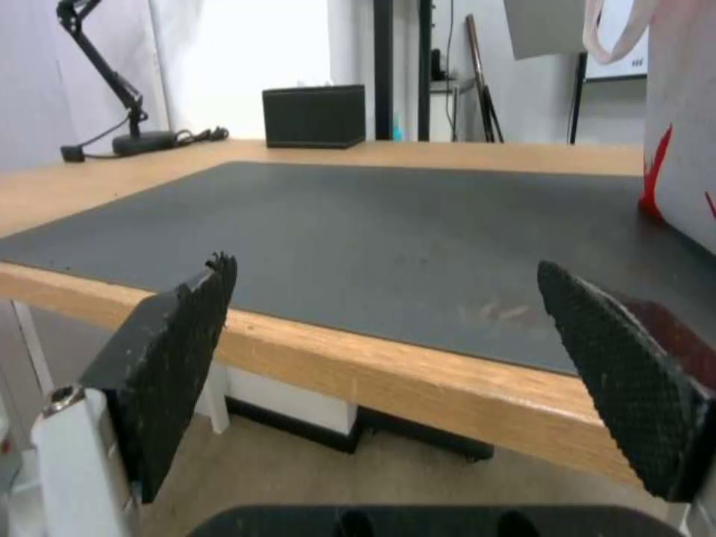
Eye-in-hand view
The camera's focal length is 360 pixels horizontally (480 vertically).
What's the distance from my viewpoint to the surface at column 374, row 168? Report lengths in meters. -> About 0.595 m.
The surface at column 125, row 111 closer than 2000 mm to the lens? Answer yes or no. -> yes
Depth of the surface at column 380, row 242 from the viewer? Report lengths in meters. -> Maybe 0.345 m.
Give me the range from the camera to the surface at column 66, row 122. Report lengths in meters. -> Approximately 1.152 m.
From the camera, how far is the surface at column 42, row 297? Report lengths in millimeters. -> 342 mm.
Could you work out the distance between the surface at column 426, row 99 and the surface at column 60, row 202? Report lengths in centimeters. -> It comes to 122.3 cm.
